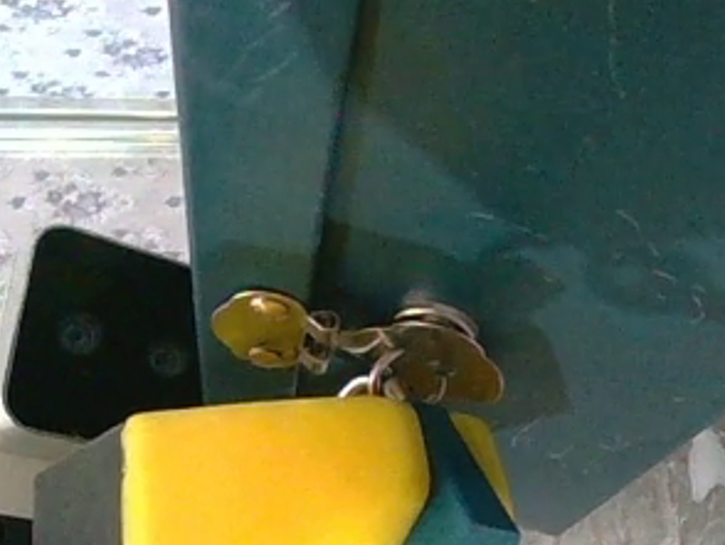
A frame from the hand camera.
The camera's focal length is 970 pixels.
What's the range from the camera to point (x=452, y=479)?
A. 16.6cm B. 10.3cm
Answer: B.
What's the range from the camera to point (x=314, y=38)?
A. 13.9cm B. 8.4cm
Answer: B.
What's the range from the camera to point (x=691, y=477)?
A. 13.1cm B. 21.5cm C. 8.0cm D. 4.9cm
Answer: B.
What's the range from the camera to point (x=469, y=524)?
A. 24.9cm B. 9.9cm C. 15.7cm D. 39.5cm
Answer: B.
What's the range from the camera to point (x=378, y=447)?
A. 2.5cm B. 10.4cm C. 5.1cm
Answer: B.
